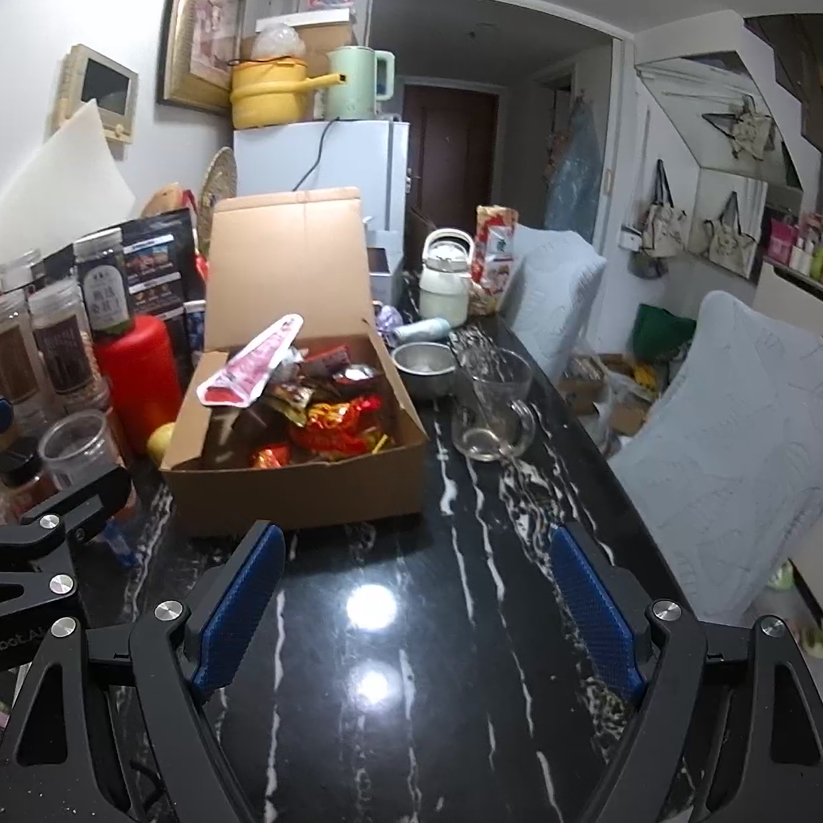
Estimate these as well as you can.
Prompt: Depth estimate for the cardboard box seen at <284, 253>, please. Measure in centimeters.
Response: I'd say 52.2 cm.

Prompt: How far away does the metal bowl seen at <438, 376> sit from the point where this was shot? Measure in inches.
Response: Roughly 20.9 in.

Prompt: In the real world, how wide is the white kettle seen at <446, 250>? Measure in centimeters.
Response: That'd be about 9.4 cm.

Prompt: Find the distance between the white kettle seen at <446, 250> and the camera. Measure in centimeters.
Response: Roughly 73.5 cm from the viewpoint.

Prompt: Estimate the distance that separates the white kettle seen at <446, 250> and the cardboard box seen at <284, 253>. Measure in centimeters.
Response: Somewhere around 33.3 cm.

